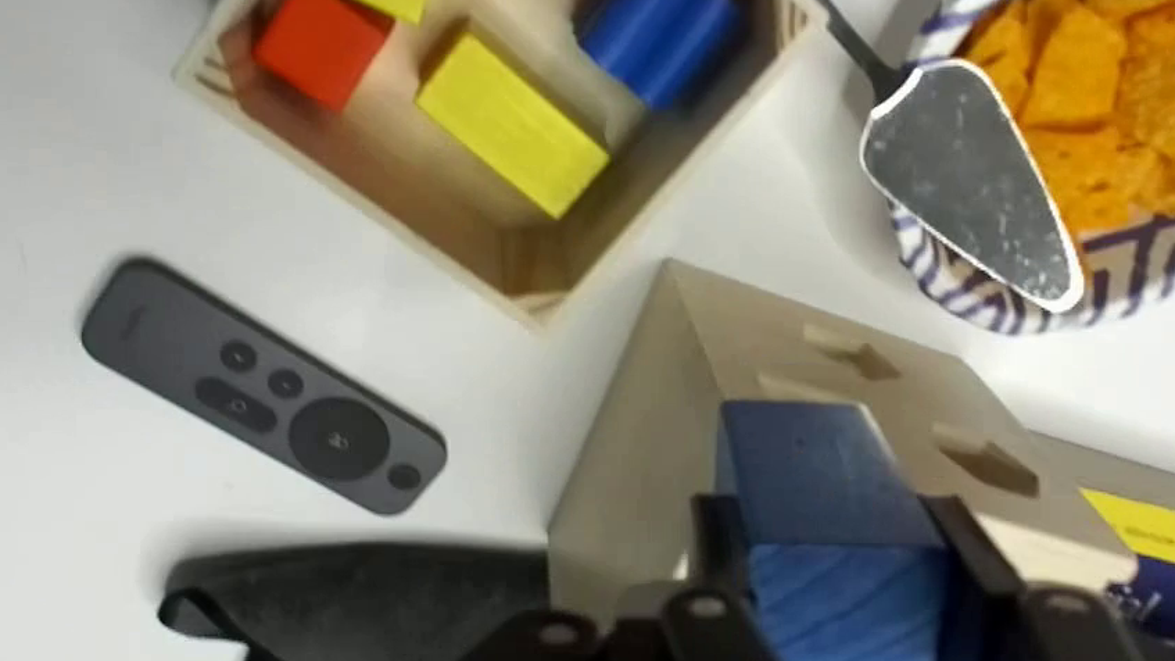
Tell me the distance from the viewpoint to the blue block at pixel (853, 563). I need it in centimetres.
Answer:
~15.2 centimetres
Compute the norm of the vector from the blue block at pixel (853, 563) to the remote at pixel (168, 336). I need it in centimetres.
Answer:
~31.2 centimetres
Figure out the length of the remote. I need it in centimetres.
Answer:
~13.9 centimetres
